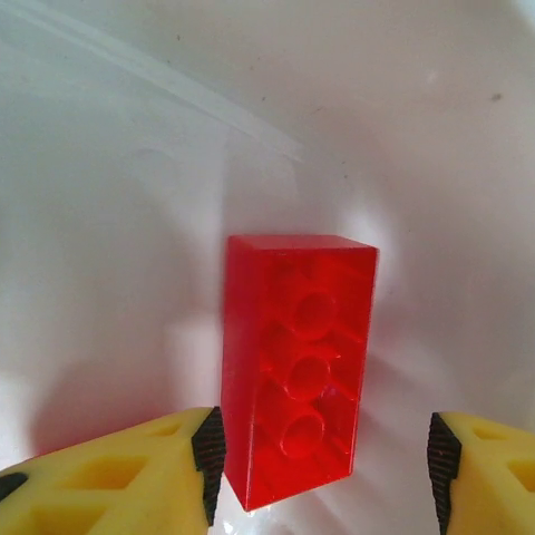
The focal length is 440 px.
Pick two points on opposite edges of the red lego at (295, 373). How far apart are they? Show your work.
True size ≈ 3.5 cm
Edge pixels: (223, 369), (361, 377)
Size in pixels = √((361 − 223)² + (377 − 369)²) = 138 px
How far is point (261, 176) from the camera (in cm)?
10.8
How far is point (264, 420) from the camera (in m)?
0.099
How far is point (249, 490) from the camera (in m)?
0.104
